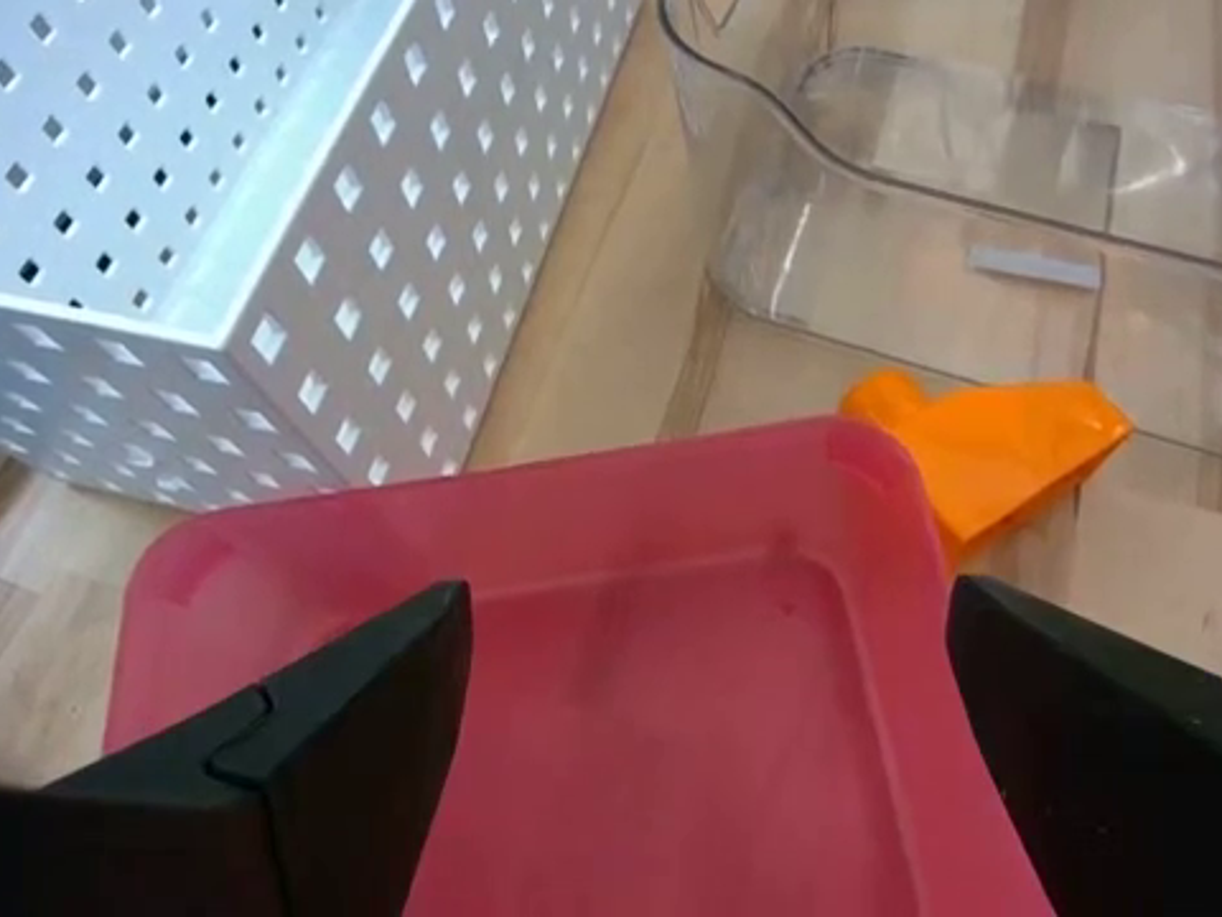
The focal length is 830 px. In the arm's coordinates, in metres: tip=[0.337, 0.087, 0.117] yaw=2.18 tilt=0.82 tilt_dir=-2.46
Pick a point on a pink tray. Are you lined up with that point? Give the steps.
Pink tray: at (716, 765)
Where the gripper would land, going straight down: (720, 751)
Offset right in the image ≈ -0.001 m
Offset up in the image ≈ -0.003 m
Image right, in the arm's axes = (cos(yaw), sin(yaw)) = (cos(2.18), sin(2.18)) = (-0.572, 0.820)
Image up, in the arm's axes = (-sin(yaw), cos(yaw)) = (-0.820, -0.572)
Move = offset right × image right + offset up × image up = -0.001 × (-0.572, 0.820) + (-0.003) × (-0.820, -0.572) = (0.003, 0.001) m
Target = tip + move = (0.337, 0.087) + (0.003, 0.001) = (0.340, 0.088) m
Distance to move = √(0.003² + 0.001²) = 0.003 m
Lined up (within 0.02 m)? 0.003 < 0.02, so yes
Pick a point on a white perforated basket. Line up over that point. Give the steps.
White perforated basket: at (189, 207)
Where the gripper would land, going straight down: (720, 751)
Offset right in the image ≈ -0.194 m
Offset up in the image ≈ 0.199 m
Image right, in the arm's axes = (cos(yaw), sin(yaw)) = (cos(2.18), sin(2.18)) = (-0.572, 0.820)
Image up, in the arm's axes = (-sin(yaw), cos(yaw)) = (-0.820, -0.572)
Move = offset right × image right + offset up × image up = -0.194 × (-0.572, 0.820) + 0.199 × (-0.820, -0.572) = (-0.052, -0.273) m
Target = tip + move = (0.337, 0.087) + (-0.052, -0.273) = (0.285, -0.186) m
Distance to move = √((-0.052)² + (-0.273)²) = 0.278 m
Lined up to begin with (within 0.02 m)? 0.278 ≥ 0.02, so no
